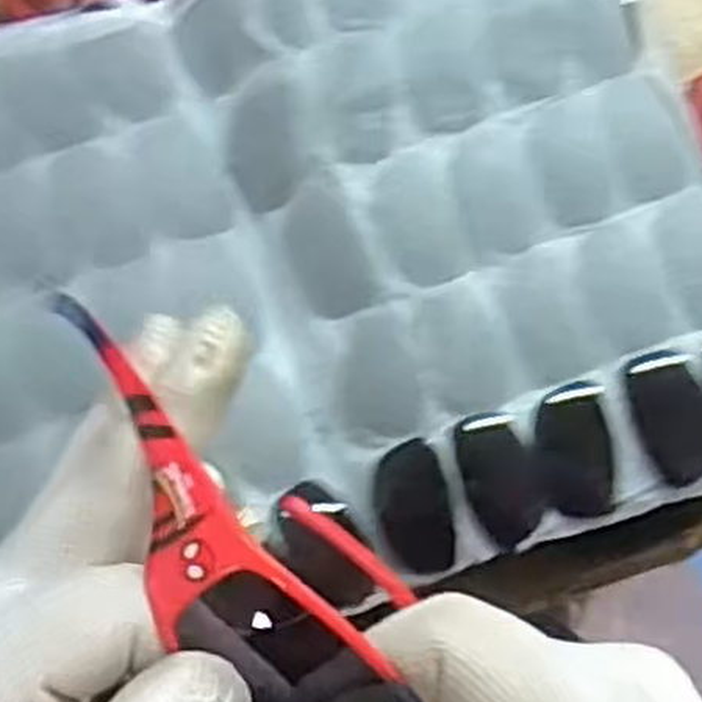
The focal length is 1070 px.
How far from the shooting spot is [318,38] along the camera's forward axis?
462 millimetres

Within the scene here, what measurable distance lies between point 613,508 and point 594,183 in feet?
0.451

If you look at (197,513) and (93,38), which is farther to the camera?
(93,38)

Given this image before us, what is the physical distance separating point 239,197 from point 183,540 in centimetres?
28.3

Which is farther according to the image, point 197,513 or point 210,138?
point 210,138

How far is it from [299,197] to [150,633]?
279mm

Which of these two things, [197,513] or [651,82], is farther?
[651,82]

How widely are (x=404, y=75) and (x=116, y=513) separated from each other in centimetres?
28.8

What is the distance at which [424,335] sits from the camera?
1.489 ft

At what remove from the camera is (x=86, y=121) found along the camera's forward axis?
0.459 m

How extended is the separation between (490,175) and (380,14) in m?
0.083

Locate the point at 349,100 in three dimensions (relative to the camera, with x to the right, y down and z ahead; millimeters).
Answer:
(-2, -106, 458)

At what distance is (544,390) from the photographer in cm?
45.8

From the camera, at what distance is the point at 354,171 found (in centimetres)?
45.5

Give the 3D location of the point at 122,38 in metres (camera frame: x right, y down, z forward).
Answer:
(-0.102, -0.139, 0.469)

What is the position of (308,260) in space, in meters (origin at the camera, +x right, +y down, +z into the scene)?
(-0.019, -0.039, 0.465)

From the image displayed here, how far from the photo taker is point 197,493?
0.213 m

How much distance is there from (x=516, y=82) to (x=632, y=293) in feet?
0.334

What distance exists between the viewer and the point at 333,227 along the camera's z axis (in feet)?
1.496

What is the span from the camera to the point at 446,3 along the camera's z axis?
46.4cm

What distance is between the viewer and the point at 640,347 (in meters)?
0.463
